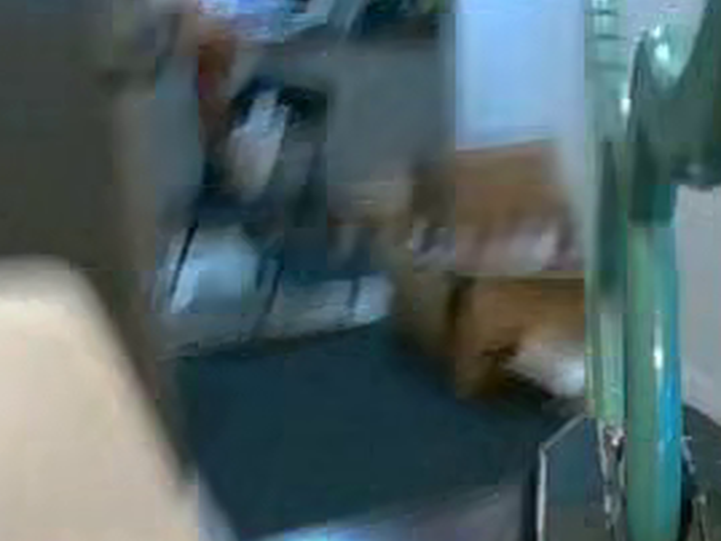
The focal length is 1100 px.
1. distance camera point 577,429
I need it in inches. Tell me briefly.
I'd estimate 3.6 in.
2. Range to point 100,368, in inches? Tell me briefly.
I'd estimate 41.2 in.
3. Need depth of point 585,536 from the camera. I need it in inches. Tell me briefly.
It's about 3.2 in away.
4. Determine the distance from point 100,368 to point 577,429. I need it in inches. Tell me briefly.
Around 38.9 in.
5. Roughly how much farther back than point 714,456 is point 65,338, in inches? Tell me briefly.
Around 37.7 in deeper.
